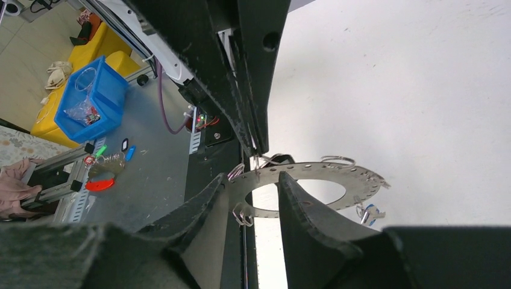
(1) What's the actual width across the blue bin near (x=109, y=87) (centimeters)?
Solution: 24.3 cm
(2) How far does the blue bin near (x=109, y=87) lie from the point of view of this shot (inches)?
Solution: 31.4 in
